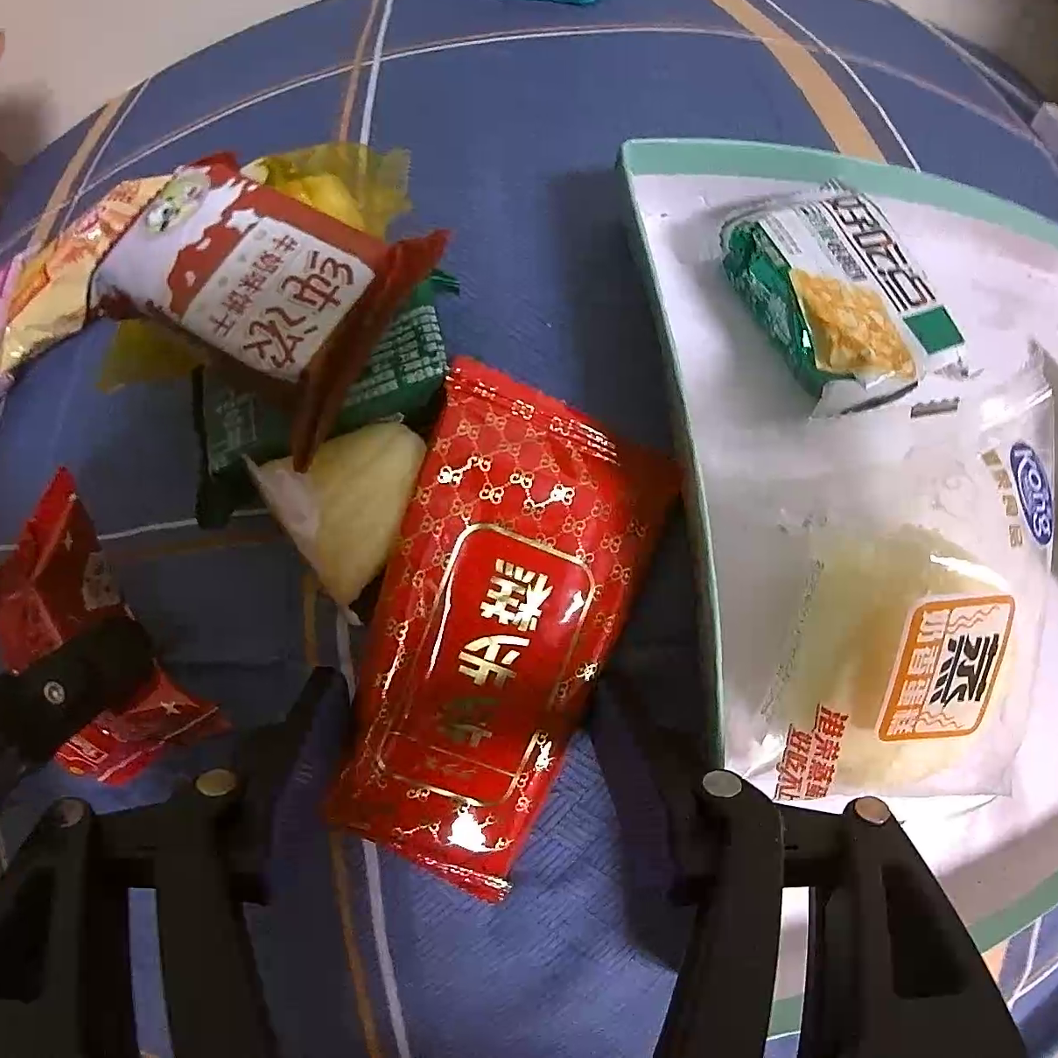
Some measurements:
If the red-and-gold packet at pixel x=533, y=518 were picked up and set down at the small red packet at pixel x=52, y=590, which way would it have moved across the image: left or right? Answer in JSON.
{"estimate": "left"}

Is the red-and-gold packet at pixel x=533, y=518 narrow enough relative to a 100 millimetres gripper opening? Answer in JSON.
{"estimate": true}

